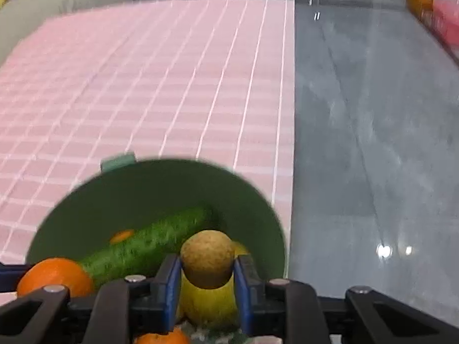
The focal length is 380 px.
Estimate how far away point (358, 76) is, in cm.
131.2
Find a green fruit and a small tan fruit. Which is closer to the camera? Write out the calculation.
Green fruit: at (209, 308), depth ≈ 25.9 cm
Small tan fruit: at (207, 254), depth ≈ 14.1 cm
Compare the depths: 14.1 < 25.9
Closer to the camera: small tan fruit
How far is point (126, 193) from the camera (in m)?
0.333
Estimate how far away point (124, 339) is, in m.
0.069
